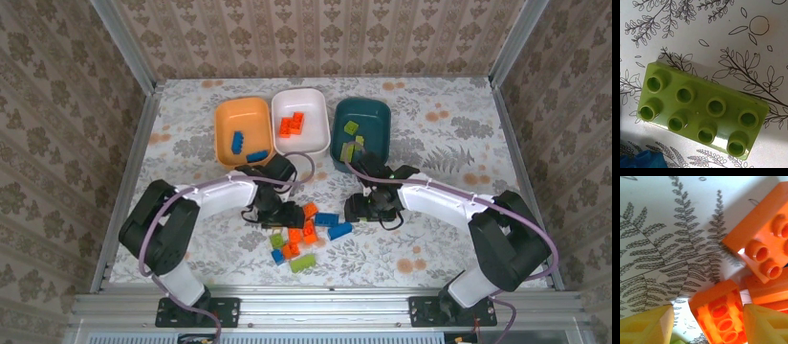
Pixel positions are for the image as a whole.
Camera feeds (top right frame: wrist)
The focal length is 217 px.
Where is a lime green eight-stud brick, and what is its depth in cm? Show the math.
Location: (702, 109)
Endpoints: (642, 89), (759, 132)
Apparent size = √((759 − 642)² + (132 − 89)²) = 125 px
Physical size ≈ 6.3 cm
Distance = focal length × physical size ÷ apparent size = 217 × 6.3 ÷ 125 = 10.9 cm
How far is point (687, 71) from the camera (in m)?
0.114
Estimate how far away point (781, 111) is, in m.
0.110
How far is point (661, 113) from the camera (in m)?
0.113
